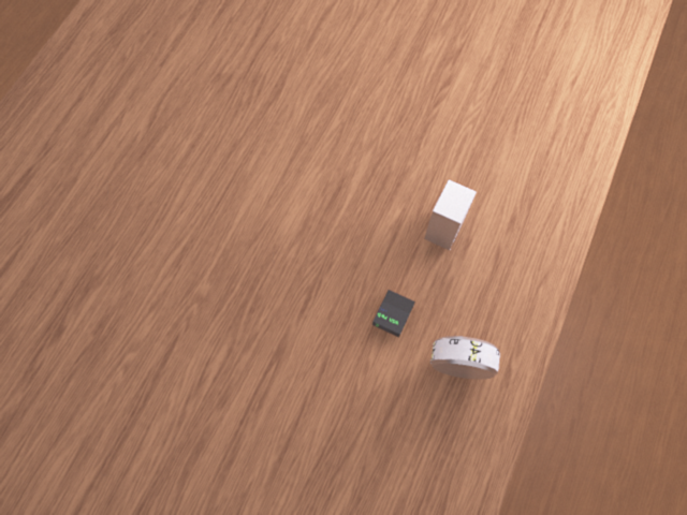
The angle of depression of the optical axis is 69 deg.
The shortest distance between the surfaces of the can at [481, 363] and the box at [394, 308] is 1.9 inches.
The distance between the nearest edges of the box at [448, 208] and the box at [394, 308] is 3.9 inches.
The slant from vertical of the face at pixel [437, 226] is 0 deg.
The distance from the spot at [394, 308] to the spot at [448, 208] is 6.1 inches.
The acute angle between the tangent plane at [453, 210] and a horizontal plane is 0 deg.
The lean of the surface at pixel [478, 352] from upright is 78 deg.
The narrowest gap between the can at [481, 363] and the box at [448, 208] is 5.7 inches.
